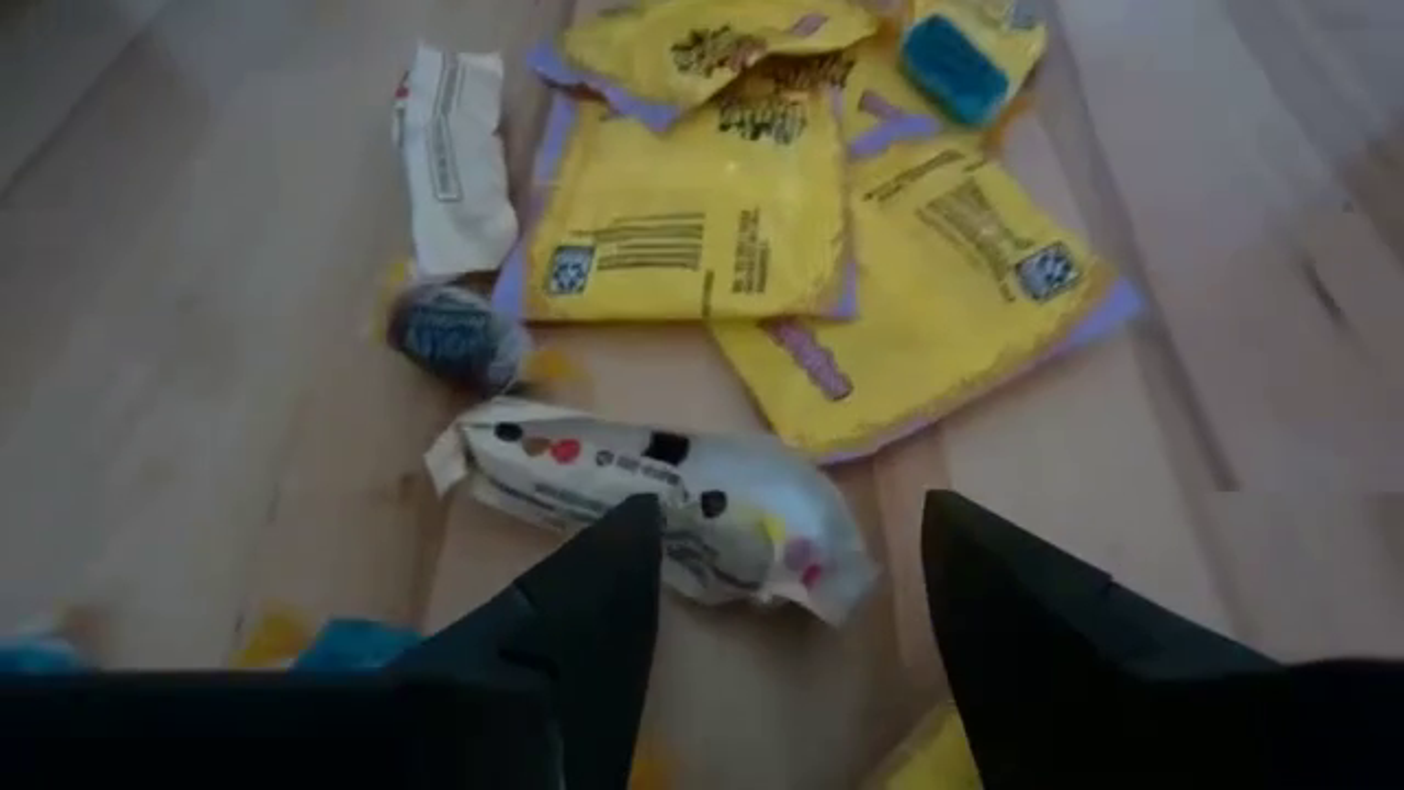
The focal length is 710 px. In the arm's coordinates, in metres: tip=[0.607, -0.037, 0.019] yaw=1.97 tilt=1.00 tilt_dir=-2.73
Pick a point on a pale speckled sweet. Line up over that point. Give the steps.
Pale speckled sweet: pixel (736, 510)
Going straight down, the gripper lands at: (777, 519)
Offset right in the picture ~ -0.006 m
Offset up in the picture ~ 0.000 m
Picture right, in the arm's axes = (cos(yaw), sin(yaw)) = (cos(1.97), sin(1.97)) = (-0.389, 0.921)
Picture up, in the arm's axes = (-sin(yaw), cos(yaw)) = (-0.921, -0.389)
Move = offset right * picture right + offset up * picture up = -0.006 * (-0.389, 0.921) + 0.000 * (-0.921, -0.389) = (0.002, -0.006) m
Target = tip + move = (0.607, -0.037) + (0.002, -0.006) = (0.609, -0.043) m
Distance to move = sqrt(0.002**2 + (-0.006)**2) = 0.006 m
Lined up before moving (within 0.02 m)? 0.006 < 0.02, so yes
